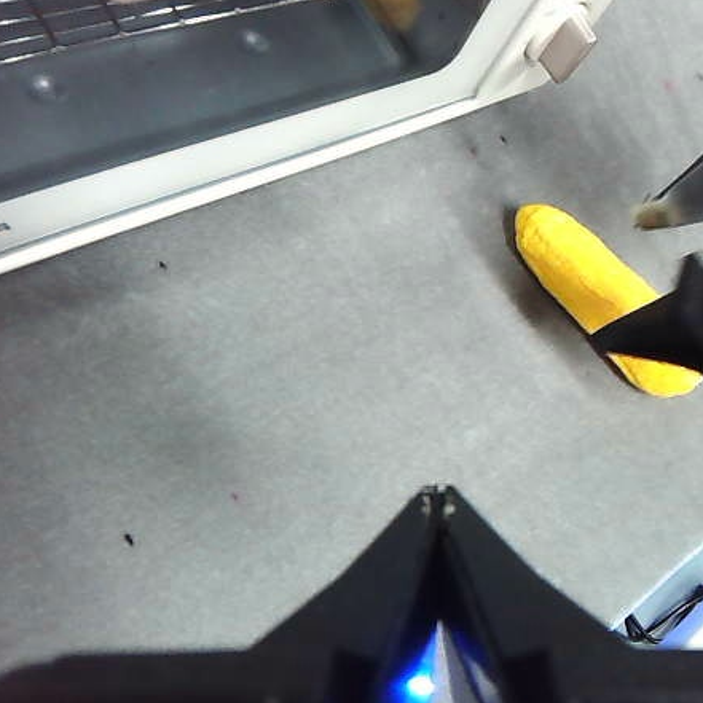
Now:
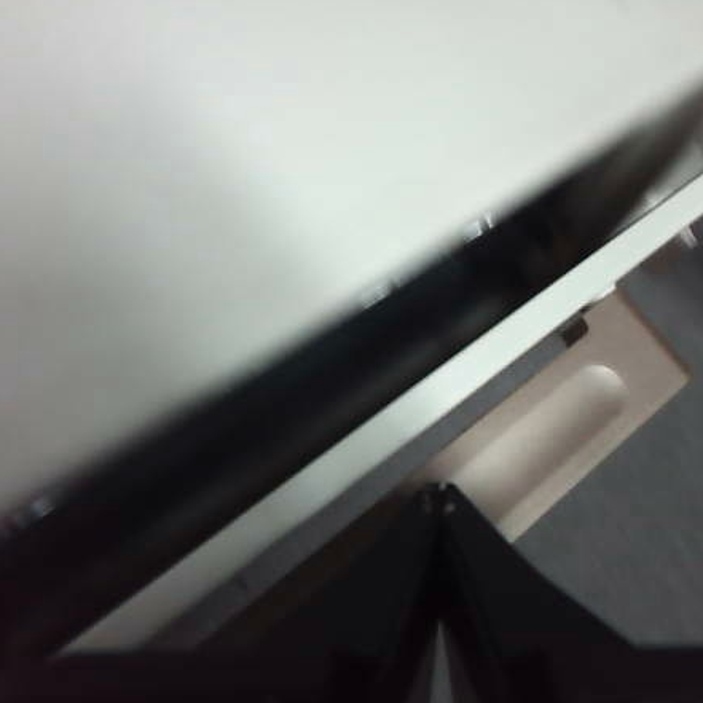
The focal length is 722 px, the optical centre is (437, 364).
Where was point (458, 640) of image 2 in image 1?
on the gripper
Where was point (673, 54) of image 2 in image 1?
out of view
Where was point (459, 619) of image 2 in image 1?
on the gripper
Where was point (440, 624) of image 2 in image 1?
on the gripper
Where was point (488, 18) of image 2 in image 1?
out of view
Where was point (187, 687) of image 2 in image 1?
on the gripper
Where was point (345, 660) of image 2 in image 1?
on the gripper
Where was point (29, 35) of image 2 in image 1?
out of view
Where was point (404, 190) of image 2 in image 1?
out of view
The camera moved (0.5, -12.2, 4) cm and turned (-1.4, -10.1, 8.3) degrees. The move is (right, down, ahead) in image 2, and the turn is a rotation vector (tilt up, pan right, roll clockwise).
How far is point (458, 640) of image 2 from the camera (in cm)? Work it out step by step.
Same point in image 1: it moves with the camera, so can't triangulate
Estimated depth ≈ 10.4 cm
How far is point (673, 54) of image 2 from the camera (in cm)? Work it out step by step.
Same point in image 1: out of view, so can't triangulate
Estimated depth ≈ 16.7 cm
